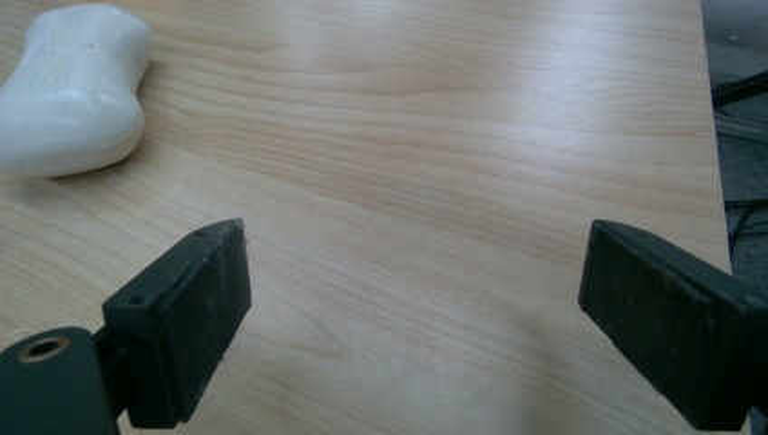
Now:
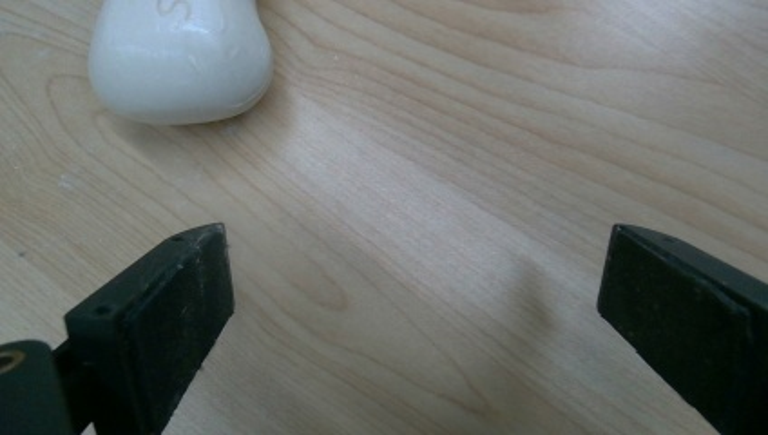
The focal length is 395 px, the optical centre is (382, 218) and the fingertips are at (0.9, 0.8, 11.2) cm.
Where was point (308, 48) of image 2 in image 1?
[183, 117]
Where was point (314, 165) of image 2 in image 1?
[201, 198]
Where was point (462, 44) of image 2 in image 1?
[305, 96]
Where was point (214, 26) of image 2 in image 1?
[85, 88]
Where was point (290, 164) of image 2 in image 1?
[175, 199]
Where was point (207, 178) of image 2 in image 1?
[88, 216]
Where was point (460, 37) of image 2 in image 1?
[303, 92]
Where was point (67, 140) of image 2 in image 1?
out of view
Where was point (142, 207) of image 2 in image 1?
[21, 247]
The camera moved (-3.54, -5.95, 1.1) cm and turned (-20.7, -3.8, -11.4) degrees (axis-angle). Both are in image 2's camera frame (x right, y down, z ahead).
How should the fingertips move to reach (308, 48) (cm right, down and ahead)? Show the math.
Match in image 1: (183, 117)
Lens distortion: small
With the camera's turn undone = (183, 117) rotated by (20.7, 3.8, 11.4) degrees = (222, -96)
Parallax in y = -96 - 48 = -144 px
Pixels from centre = -96 - 218 = -314 px
Depth = (focal length * move down - pixels from centre * move ahead) / parallax = (395 * (-5.95) - (-314) * 1.1) / (-144) = (-2350.25 - (-345.4)) / (-144) = -2004.85 / (-144) = 13.9 cm
Right of the camera = (x - centre x) * depth / focal length = (308 - 382) * 13.9 / 395 = -2.6 cm
Down from the camera = (y - centre y) * depth / focal length = (48 - 218) * 13.9 / 395 = -6.0 cm
Offset = (right, down, depth) - fingertips = (-2.6, -6.0, 13.9) - (0.9, 0.8, 11.2) = (-3.5, -6.8, 2.7) cm
Between the fingers? no
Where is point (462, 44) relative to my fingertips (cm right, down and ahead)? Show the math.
Match in image 1: (305, 96)
Lens distortion: small
With the camera's turn undone = (305, 96) rotated by (20.7, 3.8, 11.4) degrees = (365, -100)
Parallax in y = -100 - 44 = -144 px
Pixels from centre = -100 - 218 = -318 px
Depth = (focal length * move down - pixels from centre * move ahead) / parallax = (395 * (-5.95) - (-318) * 1.1) / (-144) = (-2350.25 - (-349.8)) / (-144) = -2000.45 / (-144) = 13.9 cm
Right of the camera = (x - centre x) * depth / focal length = (462 - 382) * 13.9 / 395 = 2.8 cm
Down from the camera = (y - centre y) * depth / focal length = (44 - 218) * 13.9 / 395 = -6.1 cm
Offset = (right, down, depth) - fingertips = (2.8, -6.1, 13.9) - (0.9, 0.8, 11.2) = (1.9, -6.9, 2.7) cm
Between the fingers? no
